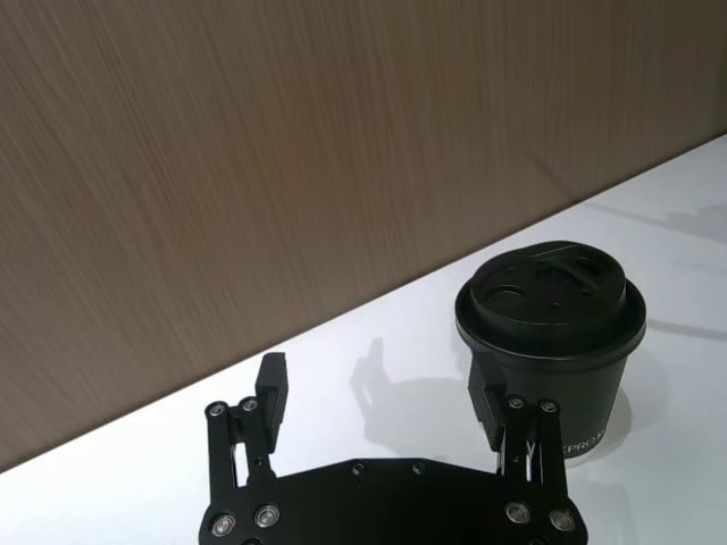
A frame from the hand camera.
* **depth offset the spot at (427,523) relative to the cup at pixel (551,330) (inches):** -3
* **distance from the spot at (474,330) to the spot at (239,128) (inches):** 9
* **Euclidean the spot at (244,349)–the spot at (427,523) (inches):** 12
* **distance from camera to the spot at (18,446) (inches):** 13
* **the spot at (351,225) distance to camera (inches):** 16
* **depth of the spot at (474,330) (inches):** 8
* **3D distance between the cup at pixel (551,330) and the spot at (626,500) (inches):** 4
